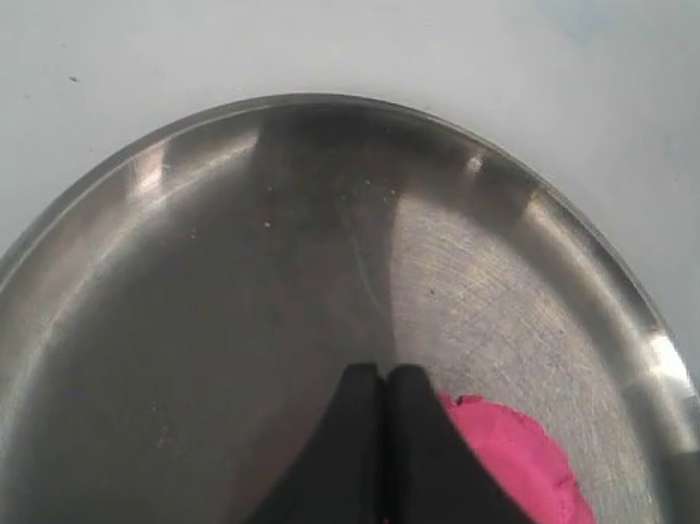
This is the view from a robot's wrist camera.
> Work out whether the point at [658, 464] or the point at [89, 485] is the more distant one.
the point at [658, 464]
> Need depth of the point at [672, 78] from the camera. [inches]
around 15.2 inches
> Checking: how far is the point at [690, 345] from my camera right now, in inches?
around 12.2 inches
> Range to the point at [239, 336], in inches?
around 8.1 inches
